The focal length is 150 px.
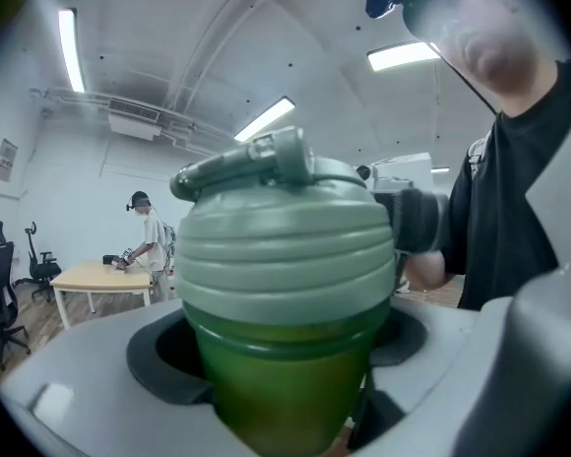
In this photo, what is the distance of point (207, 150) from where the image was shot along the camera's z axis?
2514 mm

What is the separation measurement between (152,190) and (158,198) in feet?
0.690

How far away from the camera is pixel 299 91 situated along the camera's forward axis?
1948 mm

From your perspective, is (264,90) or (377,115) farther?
(377,115)

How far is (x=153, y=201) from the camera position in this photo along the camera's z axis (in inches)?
90.17

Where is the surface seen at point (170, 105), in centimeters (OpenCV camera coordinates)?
(-199.0, -209.9, 168.2)

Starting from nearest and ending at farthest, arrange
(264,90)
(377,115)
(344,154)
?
(264,90), (377,115), (344,154)

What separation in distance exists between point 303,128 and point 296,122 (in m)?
0.267

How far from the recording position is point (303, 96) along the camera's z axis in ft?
6.723

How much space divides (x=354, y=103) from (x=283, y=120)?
1.510m

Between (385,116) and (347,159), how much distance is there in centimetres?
197.7

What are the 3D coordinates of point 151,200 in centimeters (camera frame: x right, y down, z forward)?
(-261.7, -52.4, 226.1)

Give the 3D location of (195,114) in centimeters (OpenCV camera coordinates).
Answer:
(-188.6, -235.9, 231.2)

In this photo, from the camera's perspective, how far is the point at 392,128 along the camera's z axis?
2.519m

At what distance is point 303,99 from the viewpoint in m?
2.144

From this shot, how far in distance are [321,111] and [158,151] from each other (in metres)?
3.390

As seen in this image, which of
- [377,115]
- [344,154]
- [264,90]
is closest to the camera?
[264,90]

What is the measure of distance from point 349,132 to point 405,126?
1.304 meters

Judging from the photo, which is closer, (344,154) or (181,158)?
(181,158)

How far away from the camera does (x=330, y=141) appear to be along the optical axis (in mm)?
3414

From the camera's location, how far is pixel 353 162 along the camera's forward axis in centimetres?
431.6

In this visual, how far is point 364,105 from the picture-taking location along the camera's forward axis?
2091 mm
